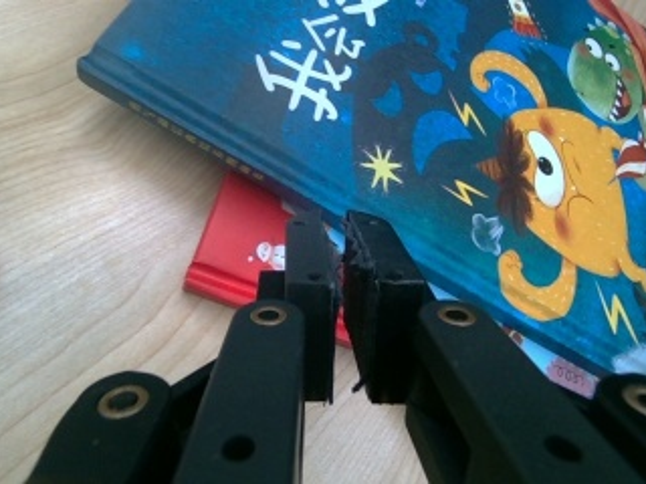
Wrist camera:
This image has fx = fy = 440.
From where the picture was taken, point [158, 368] is about 5.3 inches away.
From where the picture was taken, point [122, 255] is about 5.6 inches away.
From where the picture was taken, point [245, 69] is about 5.8 inches away.
From where the picture was taken, point [537, 63] is about 8.6 inches away.
From where the picture was taken, point [291, 335] is about 2.7 inches away.
From where the picture was taken, point [214, 170] is about 6.4 inches away.
